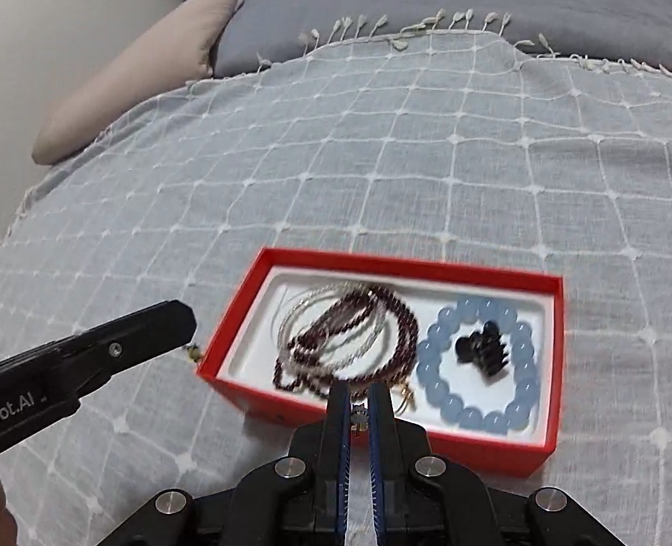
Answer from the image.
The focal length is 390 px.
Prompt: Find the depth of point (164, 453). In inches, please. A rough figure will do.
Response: 9 inches.

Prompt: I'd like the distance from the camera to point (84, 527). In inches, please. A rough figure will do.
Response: 8 inches.

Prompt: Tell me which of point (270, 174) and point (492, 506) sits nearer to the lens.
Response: Point (492, 506).

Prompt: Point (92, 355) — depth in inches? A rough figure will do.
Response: 4 inches.

